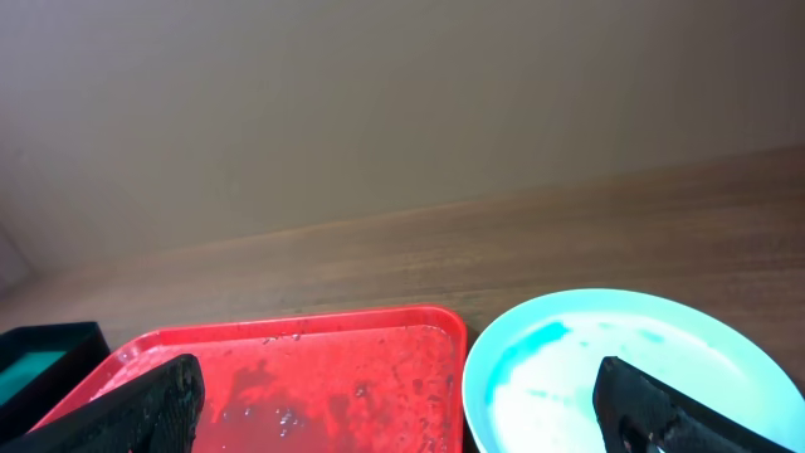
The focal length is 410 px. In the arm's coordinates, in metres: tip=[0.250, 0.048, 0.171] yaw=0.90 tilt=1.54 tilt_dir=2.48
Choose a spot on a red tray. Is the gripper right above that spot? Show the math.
Red tray: at (328, 383)
Going straight down, the gripper lands: below the image
Gap right in the image ~ -0.112 m
Gap up in the image ~ 0.184 m
Image right, in the arm's axes = (cos(yaw), sin(yaw)) = (cos(0.90), sin(0.90)) = (0.622, 0.783)
Image up, in the arm's axes = (-sin(yaw), cos(yaw)) = (-0.783, 0.622)
Move = gap right * image right + gap up * image up = -0.112 * (0.622, 0.783) + 0.184 * (-0.783, 0.622) = (-0.214, 0.027) m
New position = tip + move = (0.250, 0.048) + (-0.214, 0.027) = (0.036, 0.075) m
Distance to move = sqrt((-0.214)**2 + 0.027**2) = 0.216 m
Lined up (within 0.02 m)? 0.216 >= 0.02, so no
